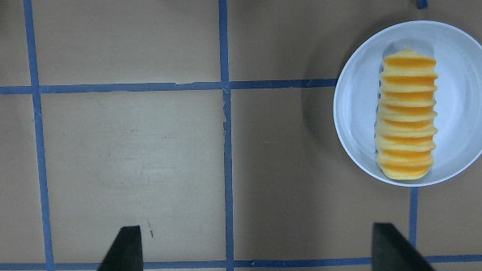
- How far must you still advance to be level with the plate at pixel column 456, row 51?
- about 30.7 centimetres
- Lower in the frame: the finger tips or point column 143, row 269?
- point column 143, row 269
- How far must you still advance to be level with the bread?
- about 27.2 centimetres
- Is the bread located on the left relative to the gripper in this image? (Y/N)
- N
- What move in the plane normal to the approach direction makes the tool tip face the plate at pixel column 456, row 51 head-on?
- 26.5 centimetres right, 7.9 centimetres up
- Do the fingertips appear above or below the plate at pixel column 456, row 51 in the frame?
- below
